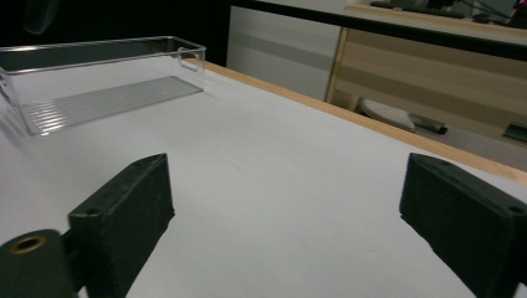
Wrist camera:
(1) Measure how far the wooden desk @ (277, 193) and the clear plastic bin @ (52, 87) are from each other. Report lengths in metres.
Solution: 0.350
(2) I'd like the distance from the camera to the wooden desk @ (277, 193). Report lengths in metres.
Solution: 0.265
